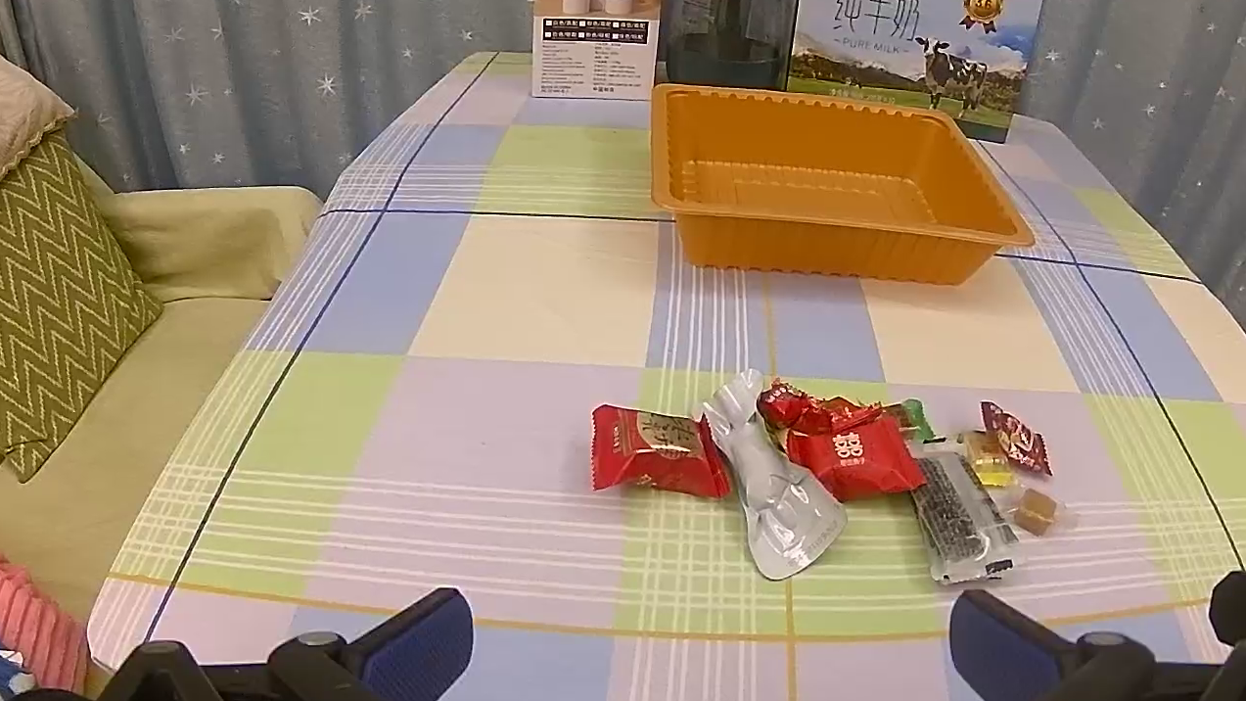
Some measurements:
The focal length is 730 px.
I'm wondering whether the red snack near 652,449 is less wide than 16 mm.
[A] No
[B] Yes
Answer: A
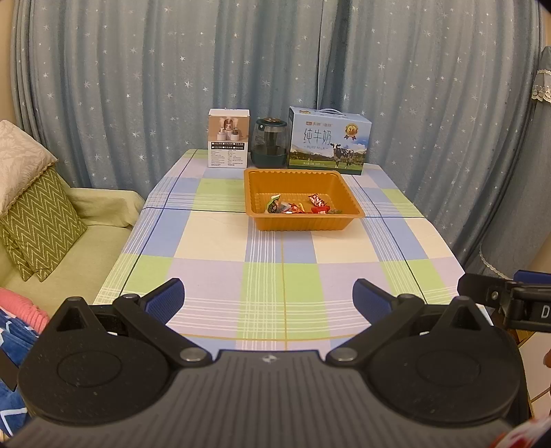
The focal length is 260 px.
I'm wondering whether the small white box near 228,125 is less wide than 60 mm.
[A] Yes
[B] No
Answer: B
